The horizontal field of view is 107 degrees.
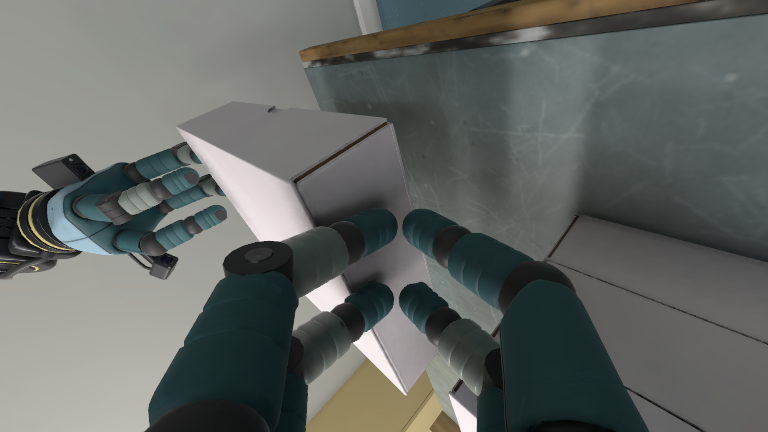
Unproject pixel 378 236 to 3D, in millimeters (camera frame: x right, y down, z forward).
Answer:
(-2, 8, 104)

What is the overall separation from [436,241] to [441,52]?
16.0cm

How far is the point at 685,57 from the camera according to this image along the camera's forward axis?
0.393 feet

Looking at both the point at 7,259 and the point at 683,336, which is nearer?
the point at 683,336

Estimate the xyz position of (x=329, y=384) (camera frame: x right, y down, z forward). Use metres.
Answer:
(-0.316, 0.978, 1.650)

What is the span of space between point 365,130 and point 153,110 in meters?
0.958

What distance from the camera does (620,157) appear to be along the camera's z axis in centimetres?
15.8

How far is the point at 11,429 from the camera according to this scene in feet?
2.578

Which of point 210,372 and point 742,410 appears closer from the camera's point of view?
point 210,372

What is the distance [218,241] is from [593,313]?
110.2 centimetres

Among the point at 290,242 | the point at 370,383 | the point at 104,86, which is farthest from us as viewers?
the point at 370,383

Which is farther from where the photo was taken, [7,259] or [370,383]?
[370,383]

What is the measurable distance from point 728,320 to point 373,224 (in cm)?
16.3

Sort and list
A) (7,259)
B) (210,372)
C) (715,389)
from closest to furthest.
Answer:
(210,372)
(715,389)
(7,259)

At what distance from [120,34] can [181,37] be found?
129 mm

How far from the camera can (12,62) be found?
0.610m

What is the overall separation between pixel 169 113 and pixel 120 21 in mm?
219

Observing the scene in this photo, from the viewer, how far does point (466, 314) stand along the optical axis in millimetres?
414

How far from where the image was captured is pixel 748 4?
0.337 ft

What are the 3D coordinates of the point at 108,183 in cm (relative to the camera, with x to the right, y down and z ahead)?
(-23.6, -2.8, 24.3)

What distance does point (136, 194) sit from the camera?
0.203 m

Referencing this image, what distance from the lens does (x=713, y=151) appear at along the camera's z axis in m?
0.131

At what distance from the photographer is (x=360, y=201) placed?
115 mm
